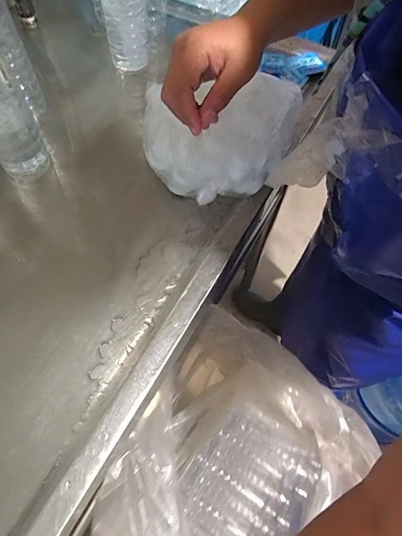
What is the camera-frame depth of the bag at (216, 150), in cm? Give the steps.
Edge pixels: (142, 120), (296, 120)
Real size parallel to the image plane ≈ 19.3 cm
Apparent size = 296 − 142 = 154 px
Focal length ≈ 350 px
Distance from the camera = focal length × real size / apparent size = 350 × 19.3 / 154 = 43.9 cm
